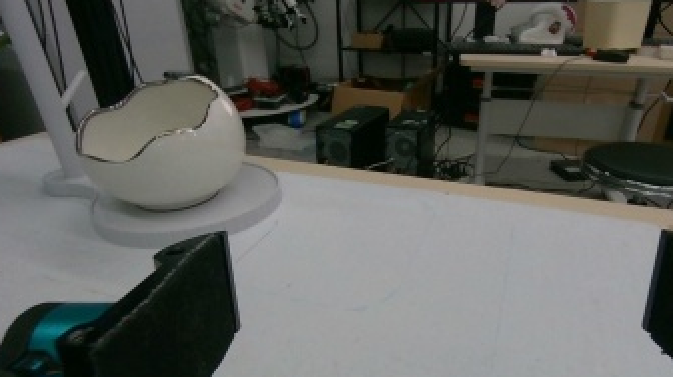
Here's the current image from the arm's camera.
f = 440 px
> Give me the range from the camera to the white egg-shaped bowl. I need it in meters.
Along the camera's viewing axis, the white egg-shaped bowl is 0.325 meters out.
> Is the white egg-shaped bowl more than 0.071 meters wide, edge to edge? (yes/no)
yes
